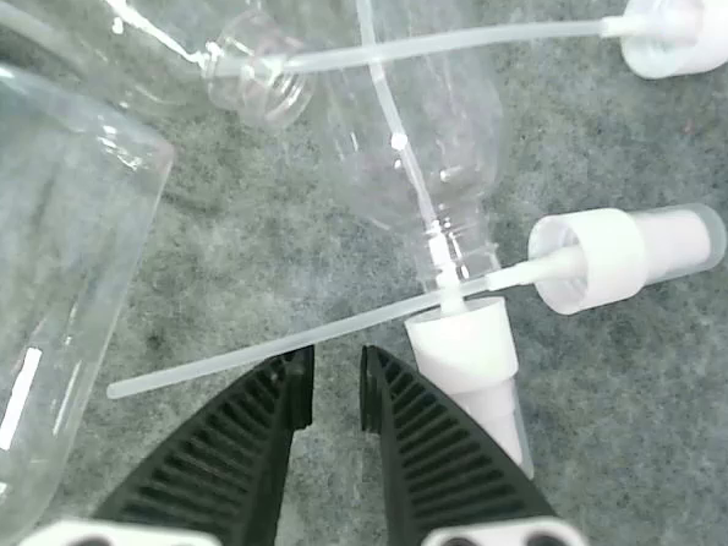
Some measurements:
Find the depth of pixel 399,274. 5.9 inches or so.
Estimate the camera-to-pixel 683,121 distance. Depth: 6.3 inches.
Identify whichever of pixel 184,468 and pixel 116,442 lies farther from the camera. Pixel 116,442 lies farther out.
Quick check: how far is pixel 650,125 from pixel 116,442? My estimate is 6.7 inches.
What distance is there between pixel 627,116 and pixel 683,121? Straight line: 0.7 inches.
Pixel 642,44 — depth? The camera is 6.1 inches from pixel 642,44.
